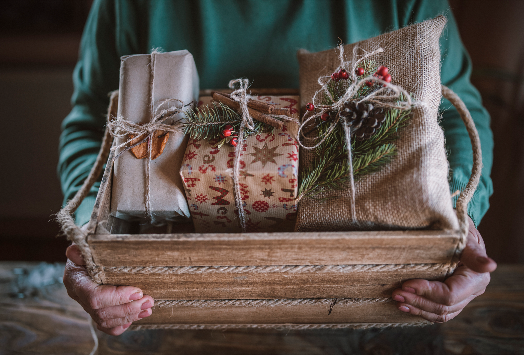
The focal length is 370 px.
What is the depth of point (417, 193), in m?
0.345
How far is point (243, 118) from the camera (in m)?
0.394
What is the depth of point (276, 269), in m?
0.370
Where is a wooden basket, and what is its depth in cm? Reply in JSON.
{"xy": [263, 270], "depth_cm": 37.0}
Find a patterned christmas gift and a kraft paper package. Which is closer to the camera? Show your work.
Patterned christmas gift: pixel (253, 171), depth ≈ 37.5 cm
Kraft paper package: pixel (139, 111), depth ≈ 42.3 cm
Compare the depths: 37.5 < 42.3
Closer to the camera: patterned christmas gift
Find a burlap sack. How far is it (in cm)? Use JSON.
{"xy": [415, 144], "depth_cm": 36.5}
